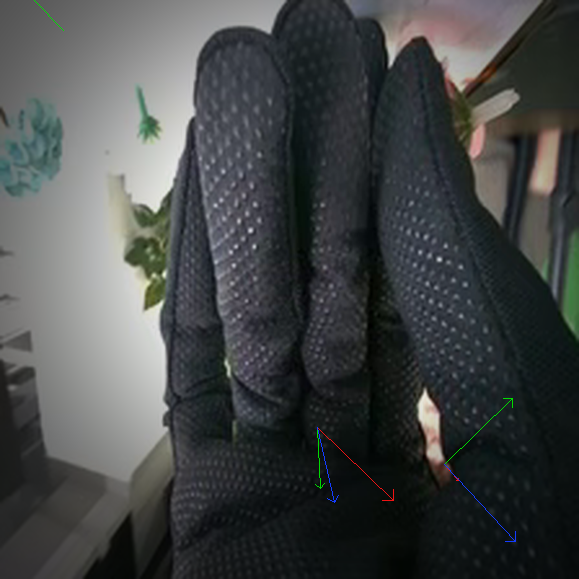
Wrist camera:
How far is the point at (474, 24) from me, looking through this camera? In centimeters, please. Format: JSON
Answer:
{"value_cm": 11.0}
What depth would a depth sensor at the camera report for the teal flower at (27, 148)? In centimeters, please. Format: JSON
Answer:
{"value_cm": 16.1}
